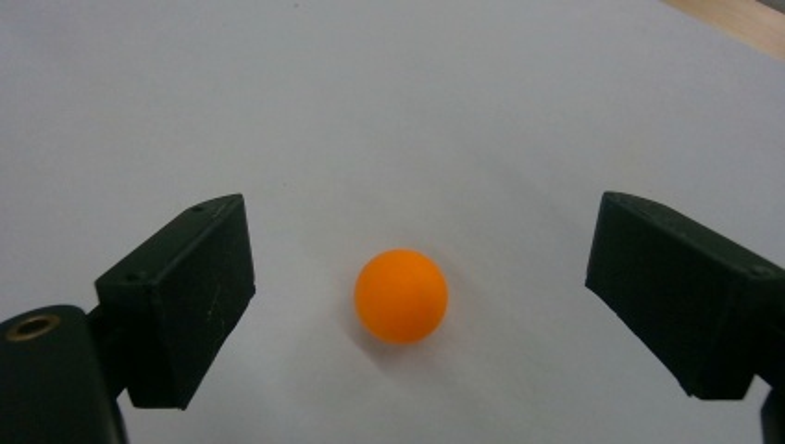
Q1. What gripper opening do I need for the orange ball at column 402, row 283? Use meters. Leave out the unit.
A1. 0.037

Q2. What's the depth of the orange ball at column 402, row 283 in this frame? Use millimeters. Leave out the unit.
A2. 160

